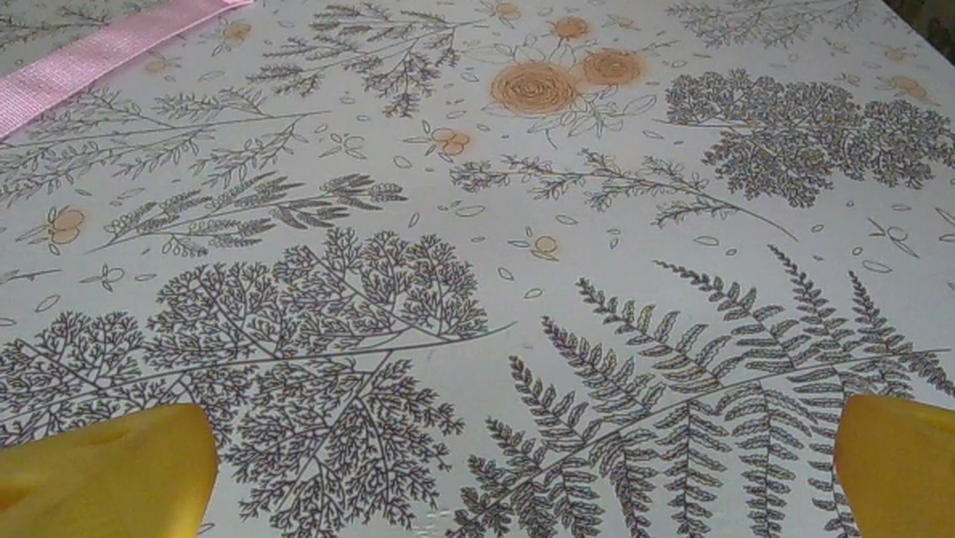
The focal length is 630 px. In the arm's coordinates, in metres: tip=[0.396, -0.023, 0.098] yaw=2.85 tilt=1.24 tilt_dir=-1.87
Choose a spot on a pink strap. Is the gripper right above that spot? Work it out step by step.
Pink strap: pixel (29, 90)
Where the gripper would land: below the image
Offset right in the image ~ -0.217 m
Offset up in the image ~ 0.193 m
Image right, in the arm's axes = (cos(yaw), sin(yaw)) = (cos(2.85), sin(2.85)) = (-0.958, 0.287)
Image up, in the arm's axes = (-sin(yaw), cos(yaw)) = (-0.287, -0.958)
Move = offset right * image right + offset up * image up = -0.217 * (-0.958, 0.287) + 0.193 * (-0.287, -0.958) = (0.152, -0.247) m
Target = tip + move = (0.396, -0.023) + (0.152, -0.247) = (0.548, -0.270) m
Distance to move = sqrt(0.152**2 + (-0.247)**2) = 0.290 m
Lined up (within 0.02 m)? 0.290 >= 0.02, so no
